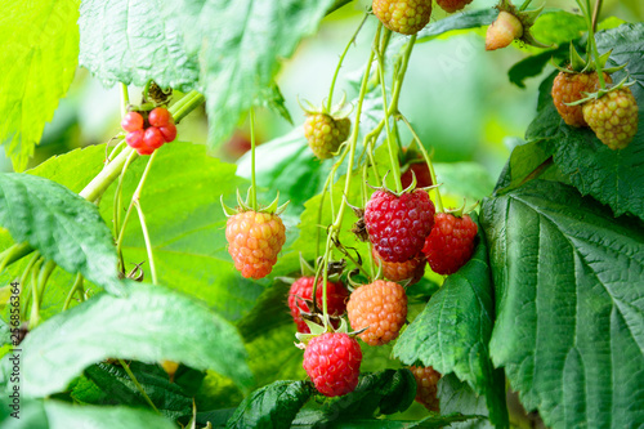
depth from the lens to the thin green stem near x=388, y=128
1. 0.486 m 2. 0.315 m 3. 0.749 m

2.

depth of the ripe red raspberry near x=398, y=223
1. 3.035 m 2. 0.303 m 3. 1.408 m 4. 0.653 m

2.

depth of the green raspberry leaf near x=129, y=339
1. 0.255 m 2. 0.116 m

1.

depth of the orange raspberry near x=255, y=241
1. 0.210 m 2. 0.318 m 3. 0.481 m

2.

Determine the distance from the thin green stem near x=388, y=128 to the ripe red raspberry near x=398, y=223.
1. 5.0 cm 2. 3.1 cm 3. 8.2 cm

2.

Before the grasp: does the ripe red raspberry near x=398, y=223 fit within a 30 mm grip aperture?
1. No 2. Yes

2.

